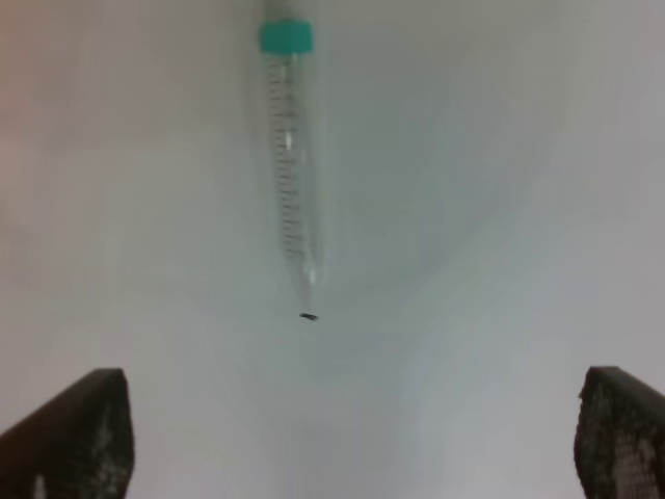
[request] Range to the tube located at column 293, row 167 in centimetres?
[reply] It's roughly 27.3 cm from the lens.
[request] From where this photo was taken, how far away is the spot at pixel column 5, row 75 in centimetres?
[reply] Close to 25.9 cm.
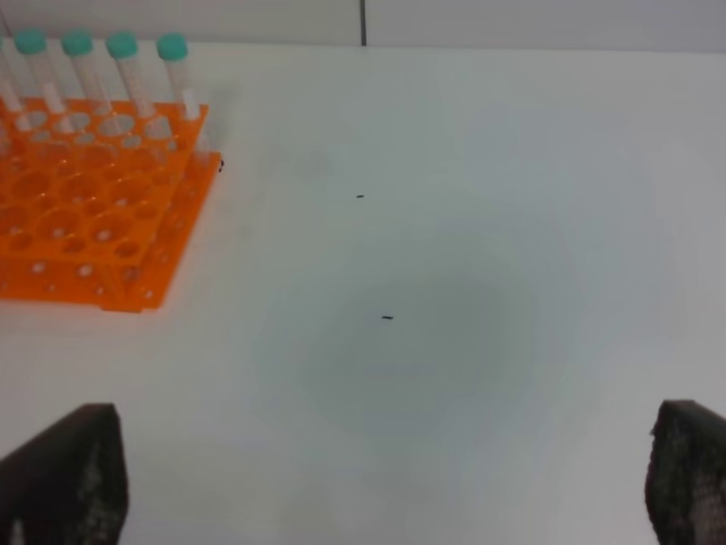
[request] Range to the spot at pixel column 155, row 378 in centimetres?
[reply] It's roughly 44.7 cm from the lens.
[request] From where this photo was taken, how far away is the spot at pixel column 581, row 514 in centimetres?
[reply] Close to 38.3 cm.
